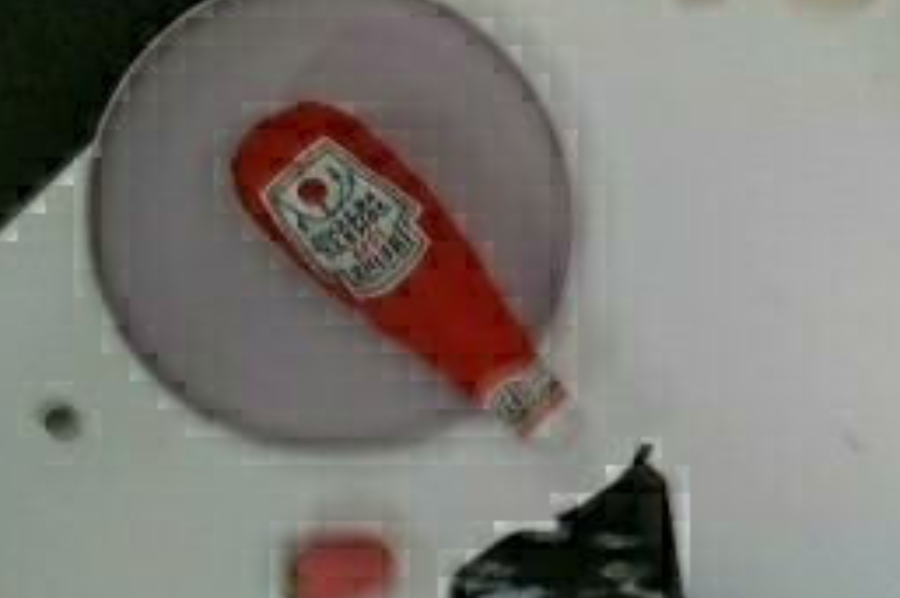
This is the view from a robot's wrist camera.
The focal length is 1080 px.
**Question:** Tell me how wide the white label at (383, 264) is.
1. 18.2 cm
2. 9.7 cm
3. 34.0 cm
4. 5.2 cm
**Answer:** 4. 5.2 cm

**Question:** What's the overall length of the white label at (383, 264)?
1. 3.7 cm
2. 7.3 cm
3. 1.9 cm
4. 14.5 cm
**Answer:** 2. 7.3 cm

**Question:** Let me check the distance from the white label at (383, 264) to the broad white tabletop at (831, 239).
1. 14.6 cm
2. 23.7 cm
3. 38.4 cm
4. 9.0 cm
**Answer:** 2. 23.7 cm

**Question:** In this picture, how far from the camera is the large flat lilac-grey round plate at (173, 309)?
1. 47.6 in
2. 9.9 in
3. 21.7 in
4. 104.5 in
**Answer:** 3. 21.7 in

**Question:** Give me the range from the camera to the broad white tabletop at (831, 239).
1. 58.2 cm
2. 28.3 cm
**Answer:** 1. 58.2 cm

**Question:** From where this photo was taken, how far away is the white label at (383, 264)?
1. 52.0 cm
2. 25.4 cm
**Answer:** 1. 52.0 cm

